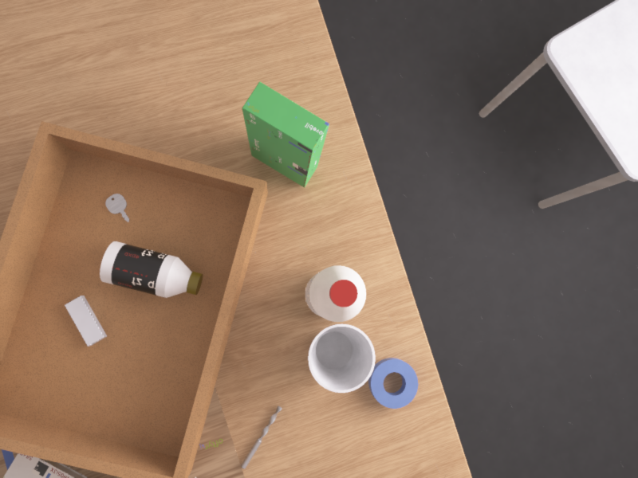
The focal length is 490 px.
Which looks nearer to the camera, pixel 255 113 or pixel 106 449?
pixel 255 113

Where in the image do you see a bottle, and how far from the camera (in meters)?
(147, 271), 0.643 meters

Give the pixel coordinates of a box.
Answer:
(284,134)

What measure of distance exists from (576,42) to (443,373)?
1048 millimetres

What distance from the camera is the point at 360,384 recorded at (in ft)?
2.01

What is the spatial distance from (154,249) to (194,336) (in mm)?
136

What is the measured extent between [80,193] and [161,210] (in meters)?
0.12

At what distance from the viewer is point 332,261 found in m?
0.72

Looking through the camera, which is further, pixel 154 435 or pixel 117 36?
pixel 117 36

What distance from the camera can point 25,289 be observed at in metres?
0.68

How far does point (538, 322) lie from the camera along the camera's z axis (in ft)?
5.49

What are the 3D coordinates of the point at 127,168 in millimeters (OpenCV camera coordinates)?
(-277, -102, 713)

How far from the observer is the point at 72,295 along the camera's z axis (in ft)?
2.25

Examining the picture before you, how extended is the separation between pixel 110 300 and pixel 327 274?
0.32 m

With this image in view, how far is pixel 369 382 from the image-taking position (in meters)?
0.70

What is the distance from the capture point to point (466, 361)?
1638mm

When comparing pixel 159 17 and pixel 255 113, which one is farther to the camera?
pixel 159 17

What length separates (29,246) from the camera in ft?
2.19

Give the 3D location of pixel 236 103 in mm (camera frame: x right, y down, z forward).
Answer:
(-124, -203, 741)
